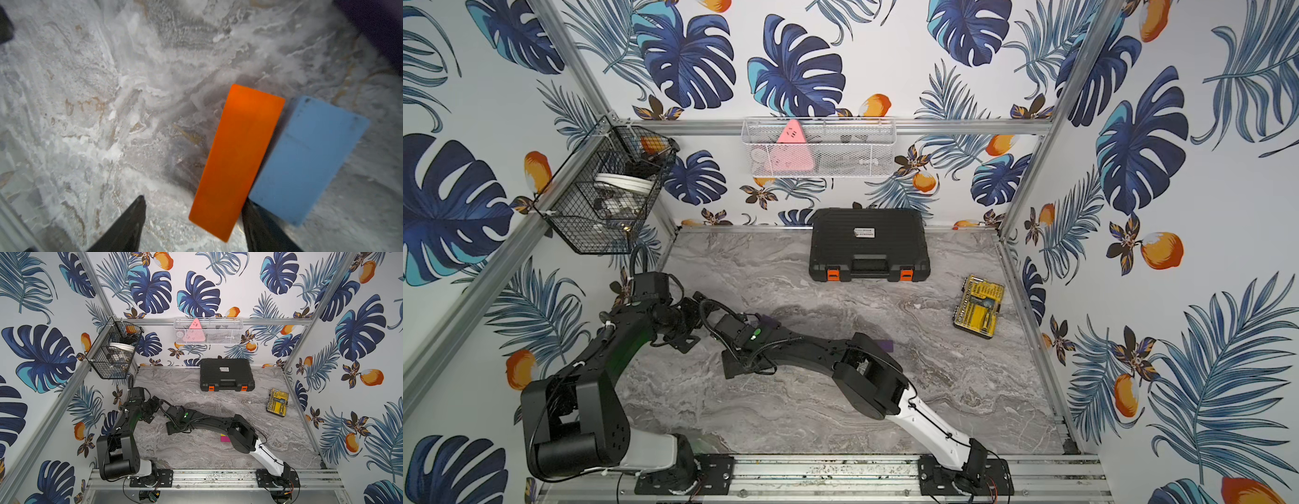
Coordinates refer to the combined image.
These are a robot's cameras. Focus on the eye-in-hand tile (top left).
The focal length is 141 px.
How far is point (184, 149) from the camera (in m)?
0.102
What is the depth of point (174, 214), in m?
0.113
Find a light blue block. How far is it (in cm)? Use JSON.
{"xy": [309, 158], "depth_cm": 6.8}
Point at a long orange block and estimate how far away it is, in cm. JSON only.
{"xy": [237, 158], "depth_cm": 8.0}
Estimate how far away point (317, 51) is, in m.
0.074
